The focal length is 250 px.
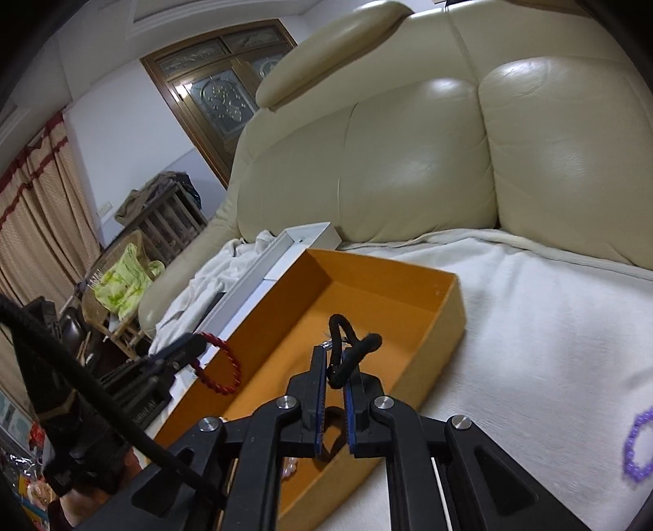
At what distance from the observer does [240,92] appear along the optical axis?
2241mm

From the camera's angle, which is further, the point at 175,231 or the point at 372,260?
the point at 175,231

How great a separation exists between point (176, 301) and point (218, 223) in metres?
0.330

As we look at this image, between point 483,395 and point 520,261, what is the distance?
158 mm

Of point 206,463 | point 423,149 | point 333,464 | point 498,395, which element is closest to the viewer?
point 206,463

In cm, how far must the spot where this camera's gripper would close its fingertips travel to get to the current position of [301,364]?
14.6

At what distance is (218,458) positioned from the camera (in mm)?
57

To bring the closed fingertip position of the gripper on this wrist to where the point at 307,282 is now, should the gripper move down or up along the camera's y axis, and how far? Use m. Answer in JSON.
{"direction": "up", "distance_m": 0.043}

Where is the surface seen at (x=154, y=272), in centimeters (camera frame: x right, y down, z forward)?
(-98.1, -8.7, 114.8)

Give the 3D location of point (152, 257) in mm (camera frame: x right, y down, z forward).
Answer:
(-1290, -219, 1471)

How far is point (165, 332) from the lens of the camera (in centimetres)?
52.2

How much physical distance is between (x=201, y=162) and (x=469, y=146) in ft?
8.894

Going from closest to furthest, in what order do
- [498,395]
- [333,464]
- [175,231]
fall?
1. [333,464]
2. [498,395]
3. [175,231]

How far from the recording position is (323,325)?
28.9cm

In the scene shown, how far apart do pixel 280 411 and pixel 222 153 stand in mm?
2954

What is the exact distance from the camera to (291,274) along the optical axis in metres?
0.300

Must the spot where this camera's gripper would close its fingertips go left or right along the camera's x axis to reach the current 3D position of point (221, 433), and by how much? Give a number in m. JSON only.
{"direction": "left", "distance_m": 0.035}

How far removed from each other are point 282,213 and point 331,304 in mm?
303

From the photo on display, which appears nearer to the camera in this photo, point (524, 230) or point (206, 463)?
point (206, 463)

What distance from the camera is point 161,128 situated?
5.727 ft

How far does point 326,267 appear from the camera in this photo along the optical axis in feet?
1.034

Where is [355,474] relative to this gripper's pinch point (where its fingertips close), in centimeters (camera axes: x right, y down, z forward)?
(1.6, 9.1, 0.8)

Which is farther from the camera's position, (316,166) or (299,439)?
(316,166)

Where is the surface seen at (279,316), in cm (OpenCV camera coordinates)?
(-6.3, 3.4, 30.1)

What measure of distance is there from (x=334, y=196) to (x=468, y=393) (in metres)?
0.354

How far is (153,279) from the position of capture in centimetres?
111.8

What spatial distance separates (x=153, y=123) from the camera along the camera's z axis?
5.442 ft
